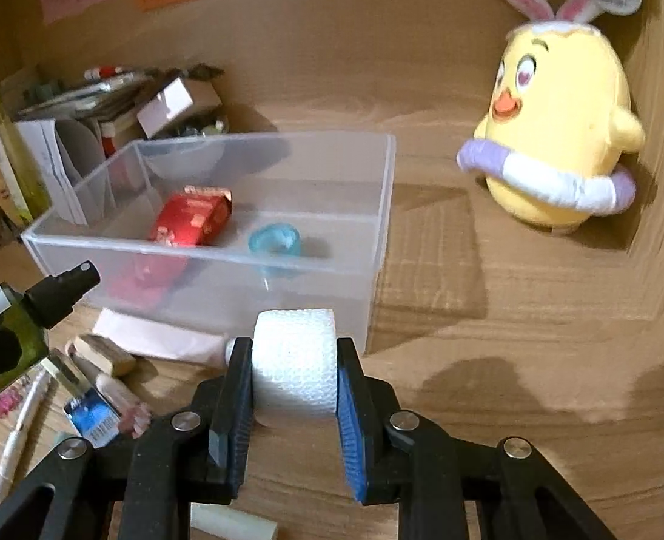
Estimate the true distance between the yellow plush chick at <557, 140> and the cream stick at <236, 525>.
30.0 centimetres
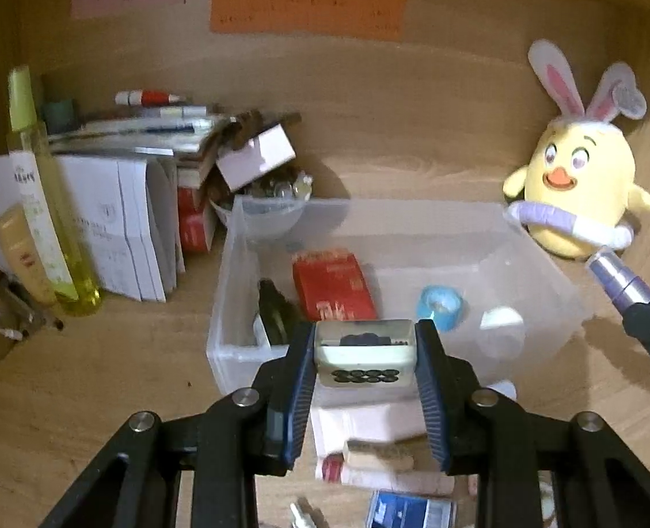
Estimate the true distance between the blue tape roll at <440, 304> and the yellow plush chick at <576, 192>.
21.5 centimetres
